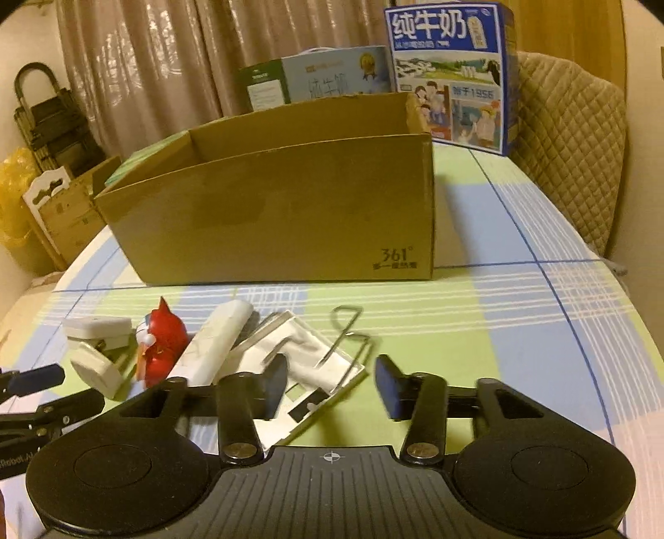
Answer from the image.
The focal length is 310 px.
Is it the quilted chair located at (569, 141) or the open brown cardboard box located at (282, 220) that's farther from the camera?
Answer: The quilted chair.
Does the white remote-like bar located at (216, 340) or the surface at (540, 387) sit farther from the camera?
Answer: The white remote-like bar located at (216, 340).
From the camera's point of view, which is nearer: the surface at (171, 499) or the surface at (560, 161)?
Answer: The surface at (171, 499).
